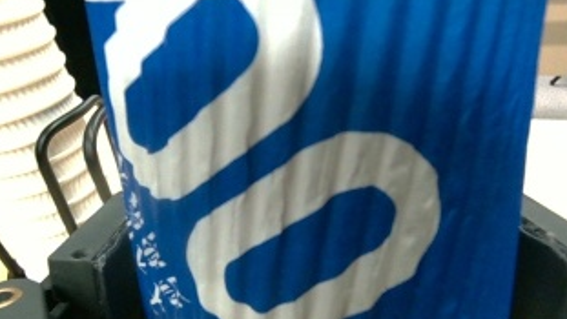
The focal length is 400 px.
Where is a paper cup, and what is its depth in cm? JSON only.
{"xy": [318, 86], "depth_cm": 4.3}
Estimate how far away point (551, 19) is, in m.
1.265
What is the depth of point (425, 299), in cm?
5.5
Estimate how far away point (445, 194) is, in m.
0.050
